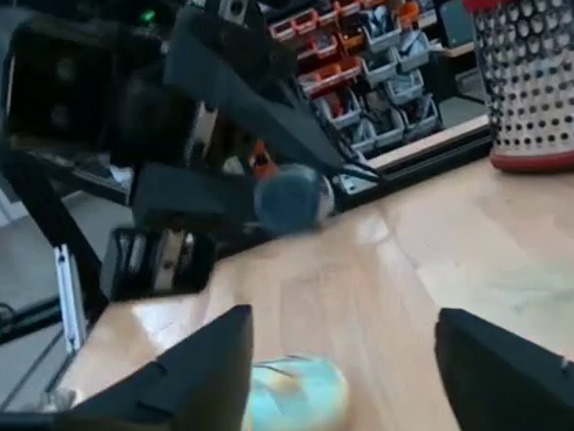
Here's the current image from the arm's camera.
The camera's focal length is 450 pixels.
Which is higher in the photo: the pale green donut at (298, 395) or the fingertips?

In the photo, the fingertips appear higher than the pale green donut at (298, 395).

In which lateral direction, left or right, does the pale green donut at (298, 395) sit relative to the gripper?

left

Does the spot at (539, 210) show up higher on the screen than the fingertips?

Yes.

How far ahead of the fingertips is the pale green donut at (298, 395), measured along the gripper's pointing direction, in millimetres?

Looks like 146 mm.

